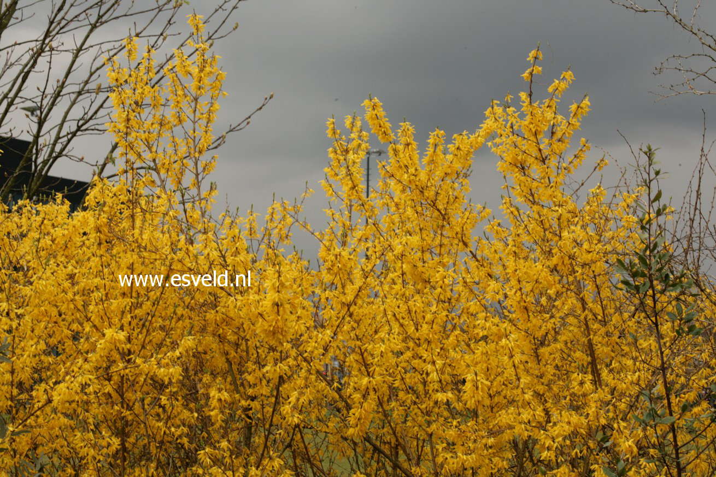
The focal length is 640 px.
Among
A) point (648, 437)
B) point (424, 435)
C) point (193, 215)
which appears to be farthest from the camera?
point (193, 215)

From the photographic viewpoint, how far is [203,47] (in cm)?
625

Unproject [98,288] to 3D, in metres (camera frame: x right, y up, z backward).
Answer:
(-2.02, -0.39, -4.94)

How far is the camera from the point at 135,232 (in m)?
4.96

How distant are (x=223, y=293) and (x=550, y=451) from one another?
8.49ft

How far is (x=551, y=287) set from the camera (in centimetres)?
499

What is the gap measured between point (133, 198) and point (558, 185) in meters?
3.66

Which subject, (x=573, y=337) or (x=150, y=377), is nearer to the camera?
(x=150, y=377)

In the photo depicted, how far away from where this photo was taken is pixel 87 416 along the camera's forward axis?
172 inches

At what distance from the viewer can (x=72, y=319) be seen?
4812 mm

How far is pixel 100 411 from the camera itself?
468 centimetres

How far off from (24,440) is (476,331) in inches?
132

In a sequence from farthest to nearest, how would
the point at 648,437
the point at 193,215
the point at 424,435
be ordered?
the point at 193,215 → the point at 424,435 → the point at 648,437

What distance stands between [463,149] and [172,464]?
11.7 ft

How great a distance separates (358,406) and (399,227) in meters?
1.59

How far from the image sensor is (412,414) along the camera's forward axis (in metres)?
4.66

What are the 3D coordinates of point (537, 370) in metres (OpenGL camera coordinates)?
(1.39, -1.02, -4.93)

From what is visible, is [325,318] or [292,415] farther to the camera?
[325,318]

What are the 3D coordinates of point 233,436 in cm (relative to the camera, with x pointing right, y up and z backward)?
(-93, -149, -476)

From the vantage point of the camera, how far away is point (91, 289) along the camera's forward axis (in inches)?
200

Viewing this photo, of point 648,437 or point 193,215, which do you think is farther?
point 193,215

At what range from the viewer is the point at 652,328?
4.97 meters

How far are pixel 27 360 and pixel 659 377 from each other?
451 centimetres
